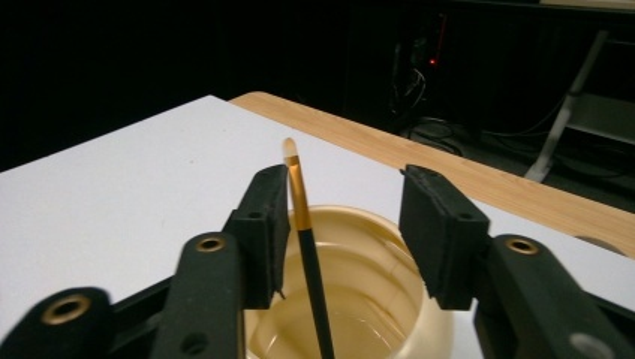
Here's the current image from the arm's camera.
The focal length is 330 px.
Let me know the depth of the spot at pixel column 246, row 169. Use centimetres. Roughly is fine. It's about 37 centimetres away.
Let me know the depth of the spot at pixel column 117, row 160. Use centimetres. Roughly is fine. It's about 40 centimetres away.
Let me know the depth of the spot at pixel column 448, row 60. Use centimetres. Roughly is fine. It's about 167 centimetres away.
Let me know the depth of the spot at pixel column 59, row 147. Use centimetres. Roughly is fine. It's about 88 centimetres away.
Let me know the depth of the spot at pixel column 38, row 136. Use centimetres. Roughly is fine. It's about 84 centimetres away.
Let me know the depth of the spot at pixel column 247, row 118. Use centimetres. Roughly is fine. It's about 47 centimetres away.
